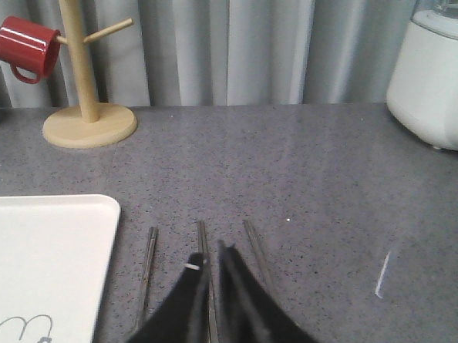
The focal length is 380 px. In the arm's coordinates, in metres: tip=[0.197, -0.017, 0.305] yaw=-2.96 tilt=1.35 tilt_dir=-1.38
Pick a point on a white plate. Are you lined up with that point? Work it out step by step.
White plate: pixel (37, 250)
Going straight down, the gripper lands: below the image
Error right in the image ≈ -0.190 m
Error up in the image ≈ 0.210 m
Image right, in the arm's axes = (cos(yaw), sin(yaw)) = (cos(-2.96), sin(-2.96)) = (-0.984, -0.181)
Image up, in the arm's axes = (-sin(yaw), cos(yaw)) = (0.181, -0.984)
Move = error right × image right + error up × image up = -0.190 × (-0.984, -0.181) + 0.210 × (0.181, -0.984) = (0.225, -0.172) m
New position = tip + move = (0.197, -0.017) + (0.225, -0.172) = (0.422, -0.189) m
Length of the move = √(0.225² + (-0.172)²) = 0.283 m
Lined up (within 0.02 m)? 0.283 ≥ 0.02, so no
